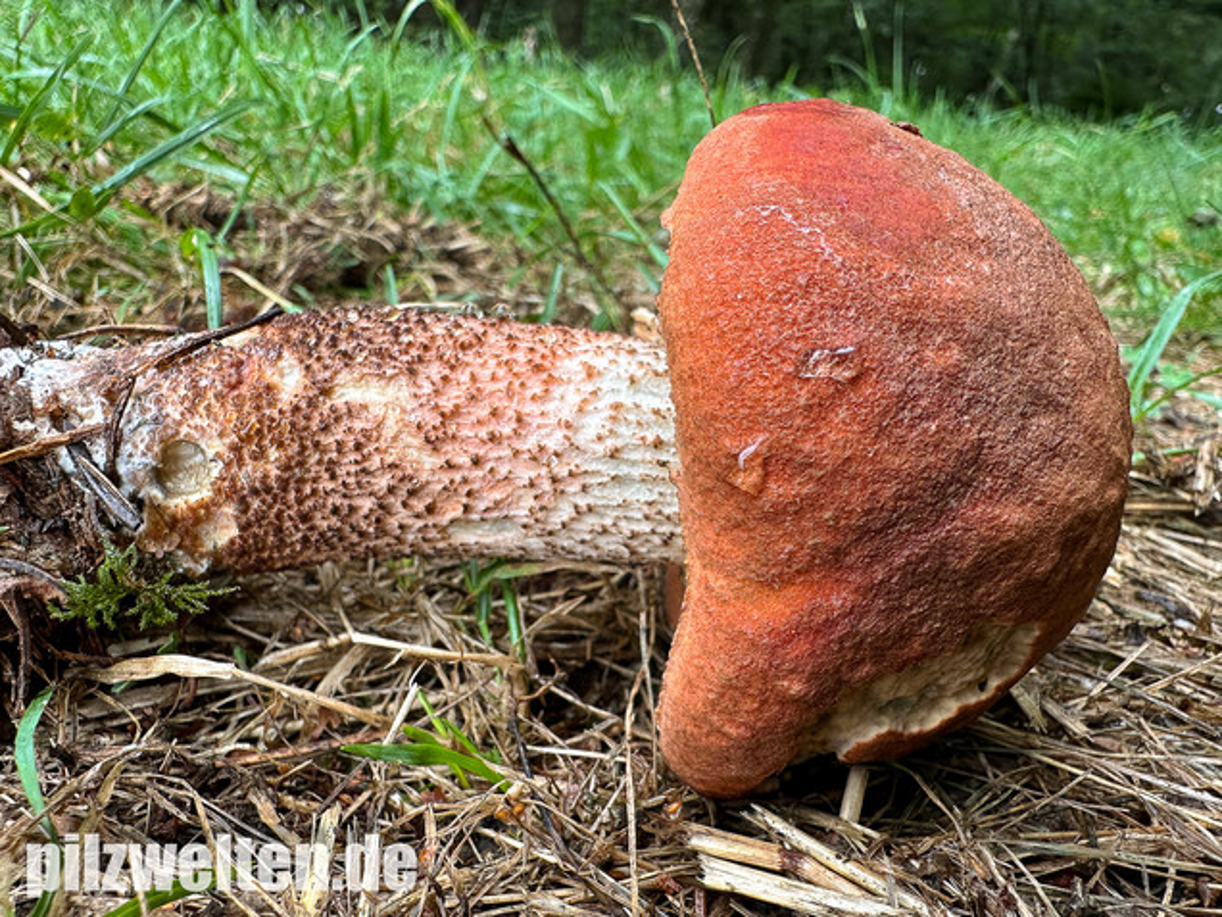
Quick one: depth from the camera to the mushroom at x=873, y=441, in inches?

5.9

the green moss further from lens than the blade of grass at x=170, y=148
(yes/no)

No.

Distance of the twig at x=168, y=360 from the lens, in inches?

7.7

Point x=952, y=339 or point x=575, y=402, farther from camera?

point x=575, y=402

